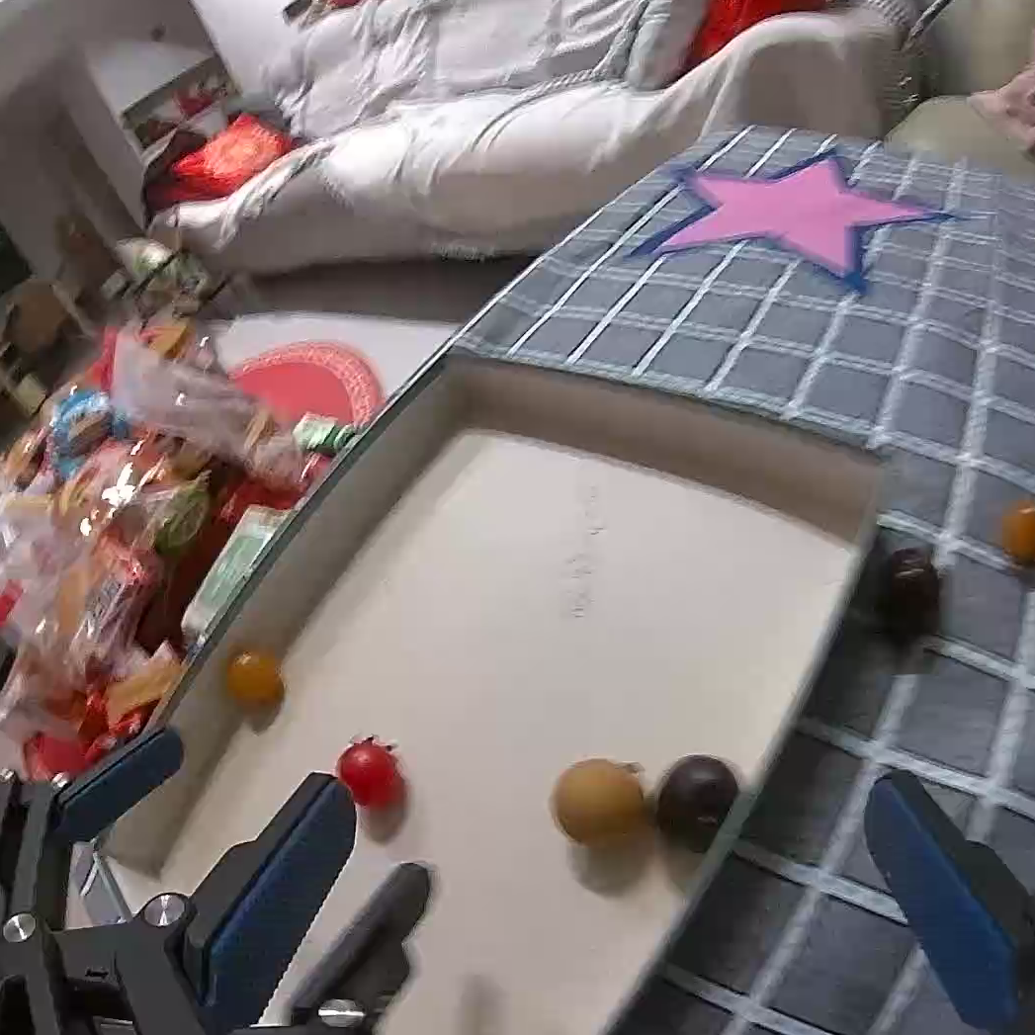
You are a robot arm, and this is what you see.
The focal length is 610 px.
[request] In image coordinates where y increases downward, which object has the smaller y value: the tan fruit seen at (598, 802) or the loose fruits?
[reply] the loose fruits
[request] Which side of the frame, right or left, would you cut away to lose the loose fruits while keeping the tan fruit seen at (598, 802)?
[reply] right
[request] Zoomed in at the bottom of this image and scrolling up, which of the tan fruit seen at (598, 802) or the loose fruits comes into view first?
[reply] the tan fruit
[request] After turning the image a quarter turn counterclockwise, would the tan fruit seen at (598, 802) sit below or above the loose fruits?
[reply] below
